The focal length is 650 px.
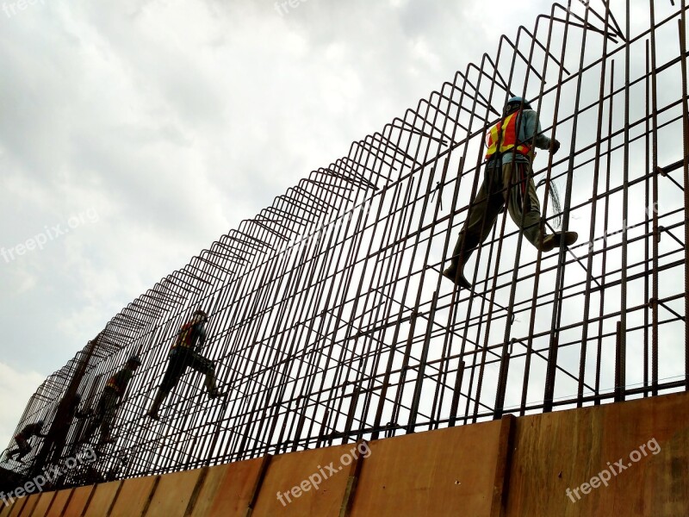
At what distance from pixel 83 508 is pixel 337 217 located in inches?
215

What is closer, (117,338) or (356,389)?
(356,389)

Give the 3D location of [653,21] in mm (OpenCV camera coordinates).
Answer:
(2180, -1669, 4562)

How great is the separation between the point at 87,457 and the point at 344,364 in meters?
8.01

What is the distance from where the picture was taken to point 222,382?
332 inches

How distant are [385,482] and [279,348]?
3599 millimetres

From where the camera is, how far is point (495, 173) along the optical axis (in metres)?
5.92

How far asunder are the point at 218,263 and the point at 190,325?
4.04ft

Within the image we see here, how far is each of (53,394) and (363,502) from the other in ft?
55.9

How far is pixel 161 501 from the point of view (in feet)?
23.0

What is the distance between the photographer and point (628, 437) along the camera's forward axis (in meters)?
2.95

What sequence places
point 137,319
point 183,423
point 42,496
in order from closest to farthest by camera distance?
point 183,423 → point 42,496 → point 137,319

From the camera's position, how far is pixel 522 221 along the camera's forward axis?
446 centimetres

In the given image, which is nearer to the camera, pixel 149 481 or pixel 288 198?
pixel 149 481

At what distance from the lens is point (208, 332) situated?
10383mm

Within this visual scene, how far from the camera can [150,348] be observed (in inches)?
503

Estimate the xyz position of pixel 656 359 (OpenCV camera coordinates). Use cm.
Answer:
(156, 51, 323)

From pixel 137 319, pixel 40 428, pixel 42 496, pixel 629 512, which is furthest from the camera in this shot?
pixel 40 428

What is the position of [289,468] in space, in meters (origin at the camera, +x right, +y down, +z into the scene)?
(-0.44, 1.70, 5.24)

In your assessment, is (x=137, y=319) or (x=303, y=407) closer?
(x=303, y=407)

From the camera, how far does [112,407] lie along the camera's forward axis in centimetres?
1241

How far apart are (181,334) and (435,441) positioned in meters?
7.57

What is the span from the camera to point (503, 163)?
592cm
